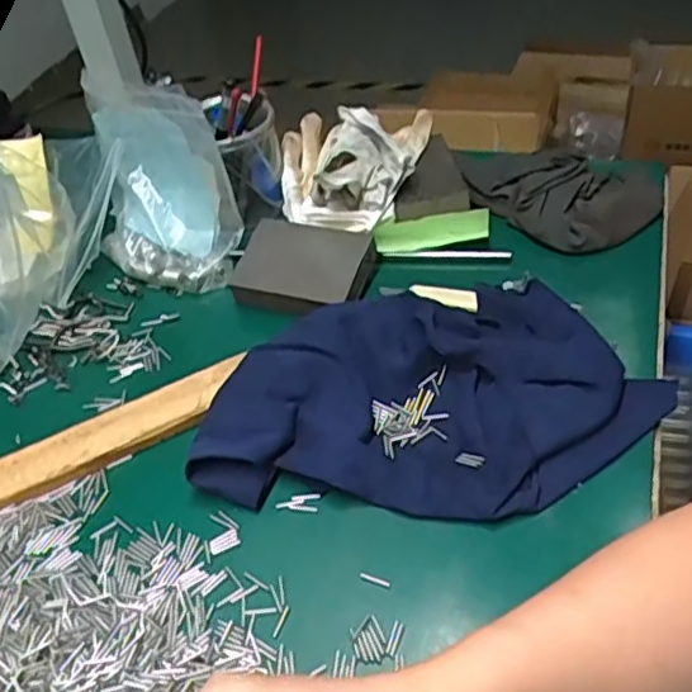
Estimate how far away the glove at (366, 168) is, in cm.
64.7
